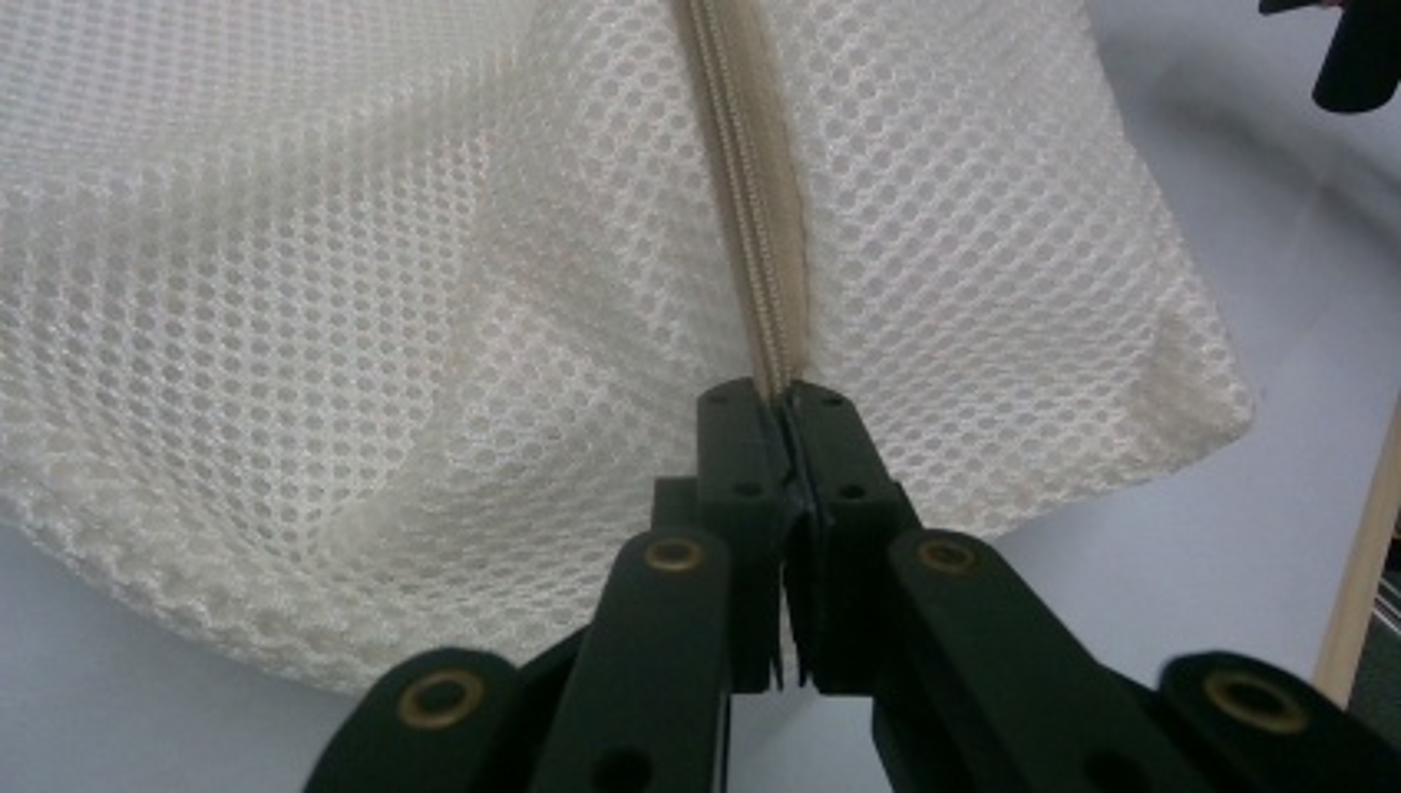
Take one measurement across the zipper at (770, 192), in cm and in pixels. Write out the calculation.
Real size ≈ 1.2 cm
Edges: (727, 201), (799, 187)
Size in the image = √((799 − 727)² + (201 − 187)²) = 73 px
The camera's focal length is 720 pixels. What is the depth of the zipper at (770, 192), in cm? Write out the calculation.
Distance = focal length × real size ÷ size in the image = 720 × 1.2 ÷ 73 = 11.8 cm
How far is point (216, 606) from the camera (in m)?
0.09
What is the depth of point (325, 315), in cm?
12.8
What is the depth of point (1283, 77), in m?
0.35
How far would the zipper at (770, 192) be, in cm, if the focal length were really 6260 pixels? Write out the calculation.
Distance = focal length × real size ÷ size in the image = 6260 × 1.2 ÷ 73 = 102.9 cm
